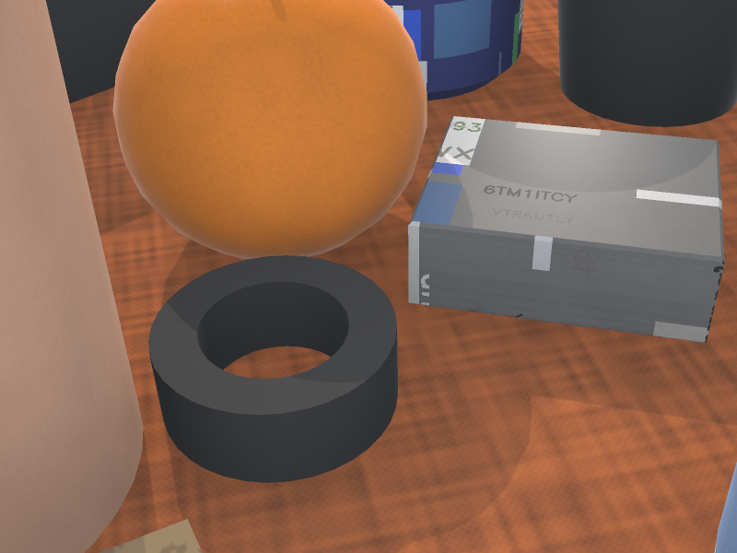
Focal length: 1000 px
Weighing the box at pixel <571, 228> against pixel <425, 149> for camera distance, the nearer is the box at pixel <571, 228>.
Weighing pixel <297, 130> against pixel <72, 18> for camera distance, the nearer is pixel <297, 130>.
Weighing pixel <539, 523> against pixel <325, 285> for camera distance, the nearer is pixel <539, 523>.
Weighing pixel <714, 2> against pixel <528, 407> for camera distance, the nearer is pixel <528, 407>.
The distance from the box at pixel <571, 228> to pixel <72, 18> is 0.190 m.
